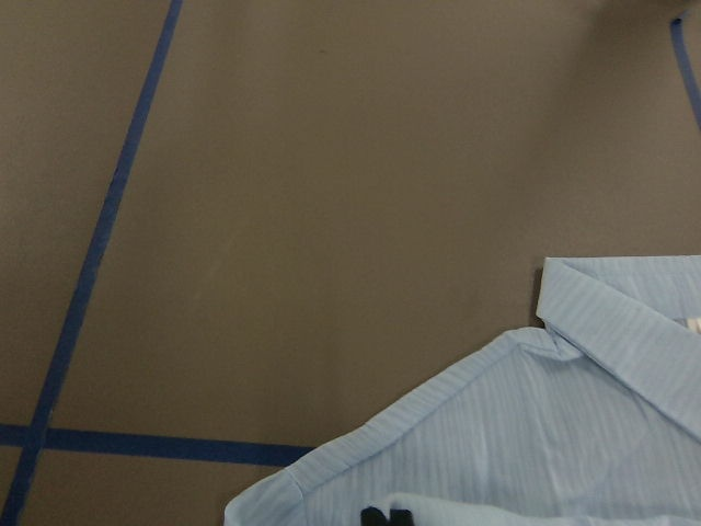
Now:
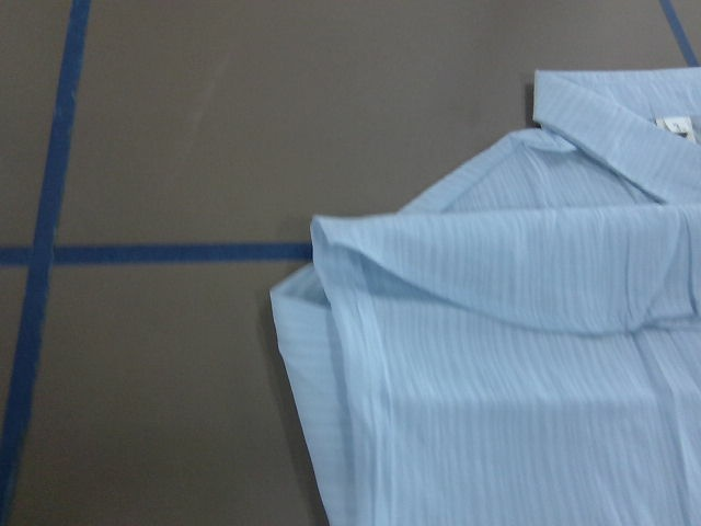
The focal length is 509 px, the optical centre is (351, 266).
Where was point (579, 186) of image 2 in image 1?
[579, 400]
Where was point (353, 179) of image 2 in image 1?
[332, 376]
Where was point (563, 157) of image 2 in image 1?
[566, 363]
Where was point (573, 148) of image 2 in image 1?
[577, 355]
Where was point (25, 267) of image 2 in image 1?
[20, 449]
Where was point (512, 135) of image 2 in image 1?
[508, 333]
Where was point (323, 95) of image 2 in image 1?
[319, 282]
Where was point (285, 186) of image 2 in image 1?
[264, 380]
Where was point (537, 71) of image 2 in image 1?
[547, 259]
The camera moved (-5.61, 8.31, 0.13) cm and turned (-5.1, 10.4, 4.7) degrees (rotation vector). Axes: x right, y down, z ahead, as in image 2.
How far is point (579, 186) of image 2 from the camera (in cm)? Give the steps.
In image 1: (579, 400)
Lens distortion: small
Without the rotation = (579, 400) rotated by (5.1, -10.4, -4.7) degrees = (480, 332)
Parallax in y = 332 - 186 = 146 px
Pixels from centre = 332 - 266 = 66 px
Depth = (focal length * move down - pixels from centre * move ahead) / parallax = (509 * 8.31 - 66 * 0.13) / 146 = (4229.79 - 8.58) / 146 = 4221.21 / 146 = 28.9 cm
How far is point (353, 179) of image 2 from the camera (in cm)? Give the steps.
In image 1: (332, 376)
Lens distortion: small
Without the rotation = (332, 376) rotated by (5.1, -10.4, -4.7) degrees = (246, 336)
Parallax in y = 336 - 179 = 157 px
Pixels from centre = 336 - 266 = 70 px
Depth = (focal length * move down - pixels from centre * move ahead) / parallax = (509 * 8.31 - 70 * 0.13) / 157 = (4229.79 - 9.1) / 157 = 4220.69 / 157 = 26.9 cm
